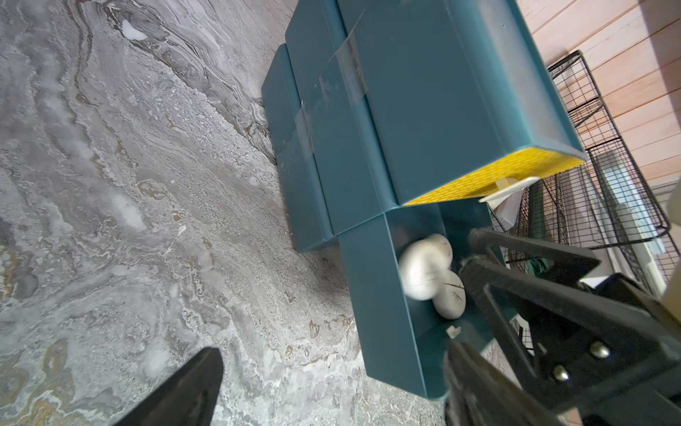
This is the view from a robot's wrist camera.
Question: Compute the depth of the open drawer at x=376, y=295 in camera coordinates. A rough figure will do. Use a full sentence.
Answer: From the viewpoint of this photo, the open drawer at x=376, y=295 is 18 cm away.

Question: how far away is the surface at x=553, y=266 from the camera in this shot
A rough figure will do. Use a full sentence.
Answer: Along the camera's viewing axis, the surface at x=553, y=266 is 16 cm out.

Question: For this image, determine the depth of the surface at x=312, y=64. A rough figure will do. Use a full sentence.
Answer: The estimated depth of the surface at x=312, y=64 from the camera is 21 cm.

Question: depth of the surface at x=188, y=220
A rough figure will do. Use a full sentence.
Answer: The photo places the surface at x=188, y=220 at a depth of 22 cm.

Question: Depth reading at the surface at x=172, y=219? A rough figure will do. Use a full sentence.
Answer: The surface at x=172, y=219 lies at roughly 21 cm from the camera.

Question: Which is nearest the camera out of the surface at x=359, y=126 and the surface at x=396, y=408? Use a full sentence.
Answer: In the depth comparison of the surface at x=359, y=126 and the surface at x=396, y=408, the closer one is the surface at x=359, y=126.

